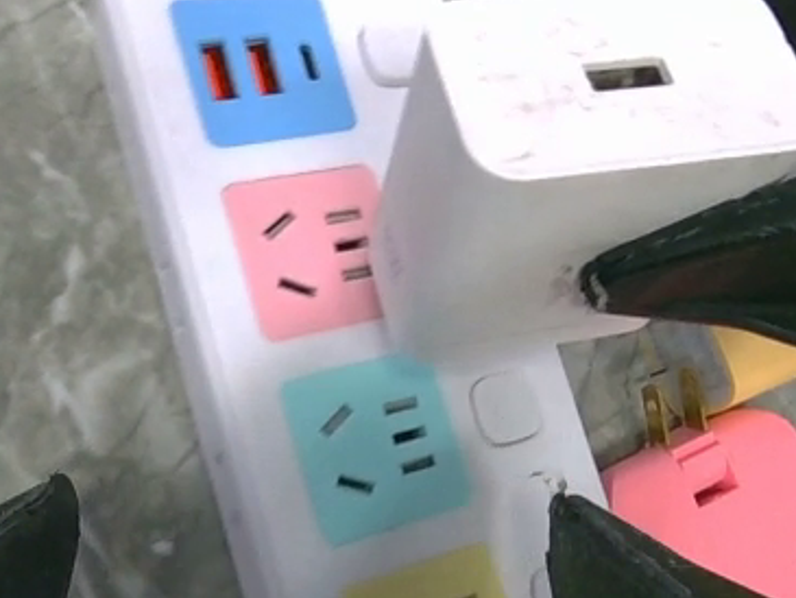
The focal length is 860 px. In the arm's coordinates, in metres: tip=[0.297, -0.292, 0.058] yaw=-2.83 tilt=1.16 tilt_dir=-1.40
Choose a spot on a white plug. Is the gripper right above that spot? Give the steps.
White plug: at (576, 118)
Where the gripper would land: (289, 519)
Offset right in the image ~ 0.020 m
Offset up in the image ~ 0.045 m
Image right, in the arm's axes = (cos(yaw), sin(yaw)) = (cos(-2.83), sin(-2.83)) = (-0.952, -0.307)
Image up, in the arm's axes = (-sin(yaw), cos(yaw)) = (0.307, -0.952)
Move = offset right * image right + offset up * image up = 0.020 * (-0.952, -0.307) + 0.045 * (0.307, -0.952) = (-0.005, -0.049) m
Target = tip + move = (0.297, -0.292) + (-0.005, -0.049) = (0.292, -0.341) m
Distance to move = sqrt((-0.005)**2 + (-0.049)**2) = 0.049 m
Lined up (within 0.02 m)? 0.049 >= 0.02, so no
